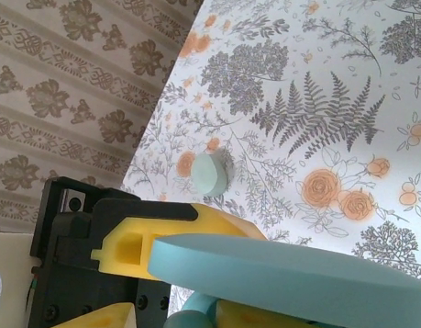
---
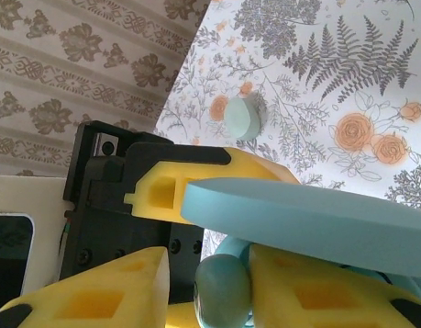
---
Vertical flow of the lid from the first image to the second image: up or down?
up
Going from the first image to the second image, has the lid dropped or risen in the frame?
risen
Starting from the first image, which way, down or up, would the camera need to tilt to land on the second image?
down
